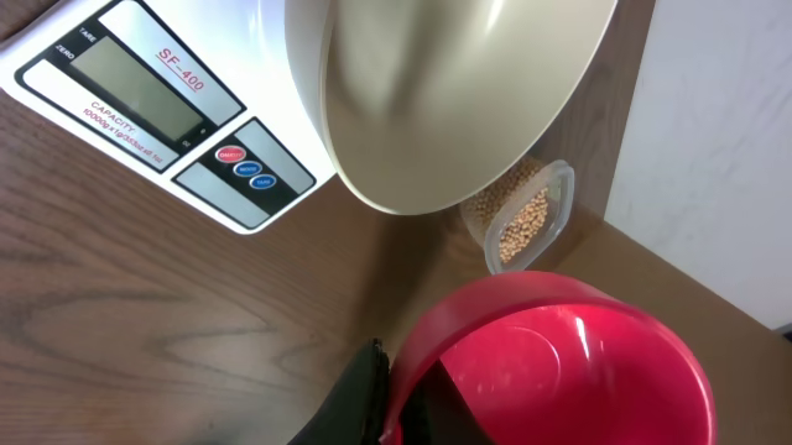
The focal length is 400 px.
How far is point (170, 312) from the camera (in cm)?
28.4
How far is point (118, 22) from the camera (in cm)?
15.0
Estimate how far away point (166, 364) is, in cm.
31.6
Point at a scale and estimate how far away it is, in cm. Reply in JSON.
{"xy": [243, 97], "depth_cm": 19.7}
